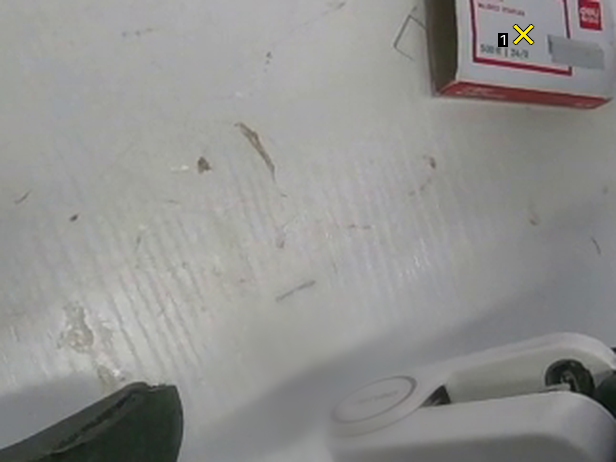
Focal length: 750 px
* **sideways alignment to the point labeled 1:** Right by 4.0 cm.
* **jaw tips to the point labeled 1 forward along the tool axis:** 13.5 cm.
